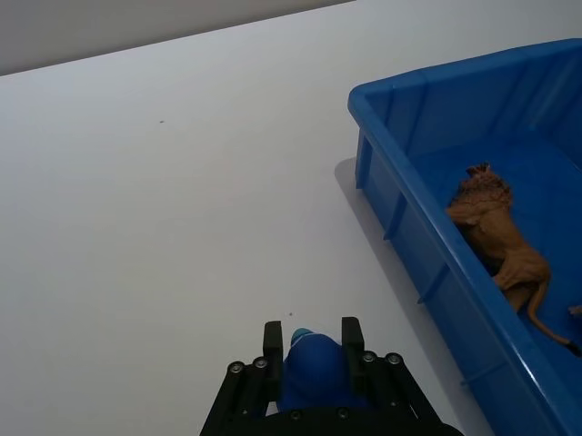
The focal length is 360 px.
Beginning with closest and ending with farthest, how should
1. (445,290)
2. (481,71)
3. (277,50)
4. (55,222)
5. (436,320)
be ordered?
(445,290)
(436,320)
(481,71)
(55,222)
(277,50)

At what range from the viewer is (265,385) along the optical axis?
0.143 m

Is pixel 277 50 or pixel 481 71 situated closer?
pixel 481 71

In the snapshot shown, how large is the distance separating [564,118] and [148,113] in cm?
32.6

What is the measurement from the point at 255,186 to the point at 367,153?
0.087 metres

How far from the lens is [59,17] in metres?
0.340

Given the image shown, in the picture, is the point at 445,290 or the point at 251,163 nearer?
the point at 445,290

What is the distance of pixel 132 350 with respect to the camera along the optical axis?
0.653 ft

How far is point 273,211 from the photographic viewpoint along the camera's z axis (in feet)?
0.823

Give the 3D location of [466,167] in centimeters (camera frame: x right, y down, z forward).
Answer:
(12.7, -3.3, 26.2)

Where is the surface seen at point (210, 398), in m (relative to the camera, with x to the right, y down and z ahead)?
(-0.043, 0.097, 0.186)

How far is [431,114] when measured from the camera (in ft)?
0.780

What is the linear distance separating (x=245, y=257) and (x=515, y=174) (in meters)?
0.202

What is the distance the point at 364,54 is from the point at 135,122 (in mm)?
227

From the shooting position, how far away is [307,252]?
233mm

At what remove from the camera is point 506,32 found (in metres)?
0.381

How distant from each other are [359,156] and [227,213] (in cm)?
9.7

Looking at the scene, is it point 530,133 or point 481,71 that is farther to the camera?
point 530,133

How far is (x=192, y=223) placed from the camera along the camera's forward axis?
0.245m

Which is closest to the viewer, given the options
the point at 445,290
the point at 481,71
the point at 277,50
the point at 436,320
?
the point at 445,290

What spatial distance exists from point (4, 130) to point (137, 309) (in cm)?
21.1

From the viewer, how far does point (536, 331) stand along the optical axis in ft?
0.629

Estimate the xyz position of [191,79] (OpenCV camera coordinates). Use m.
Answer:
(-0.095, -0.125, 0.334)
